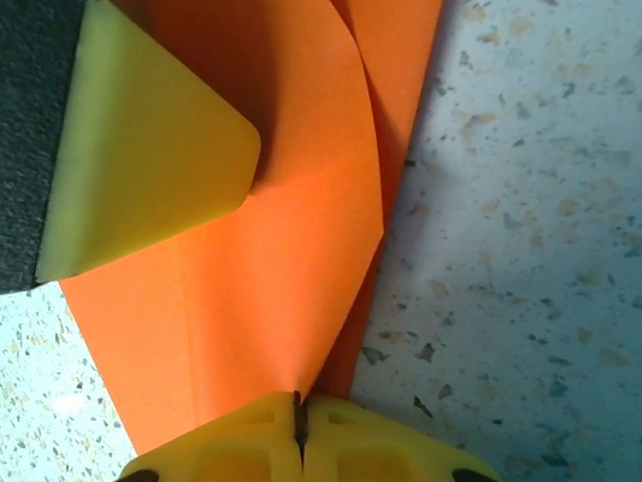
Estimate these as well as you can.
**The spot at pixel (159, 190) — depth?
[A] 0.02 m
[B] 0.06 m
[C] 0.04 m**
B

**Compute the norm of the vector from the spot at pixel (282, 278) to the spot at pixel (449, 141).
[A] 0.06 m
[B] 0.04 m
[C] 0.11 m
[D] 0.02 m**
B

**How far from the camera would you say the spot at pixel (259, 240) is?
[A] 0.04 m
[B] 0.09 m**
B

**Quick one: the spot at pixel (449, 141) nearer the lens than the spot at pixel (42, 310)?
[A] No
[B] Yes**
B

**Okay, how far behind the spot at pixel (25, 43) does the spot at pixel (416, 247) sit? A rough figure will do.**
0.03 m

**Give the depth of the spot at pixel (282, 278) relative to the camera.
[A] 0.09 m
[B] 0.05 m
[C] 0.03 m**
A

